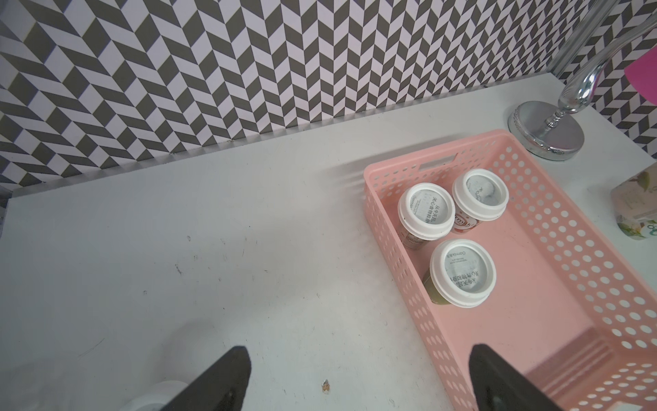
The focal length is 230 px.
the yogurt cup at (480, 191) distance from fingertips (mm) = 310
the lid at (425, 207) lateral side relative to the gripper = right
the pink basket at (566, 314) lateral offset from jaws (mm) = right by 308
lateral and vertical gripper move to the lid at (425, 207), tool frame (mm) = right by 103, then down by 35
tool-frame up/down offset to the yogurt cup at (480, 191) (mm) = down by 27
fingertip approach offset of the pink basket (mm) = 168
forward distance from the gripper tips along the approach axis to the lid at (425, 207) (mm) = 210
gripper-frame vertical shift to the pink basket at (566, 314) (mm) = down by 169
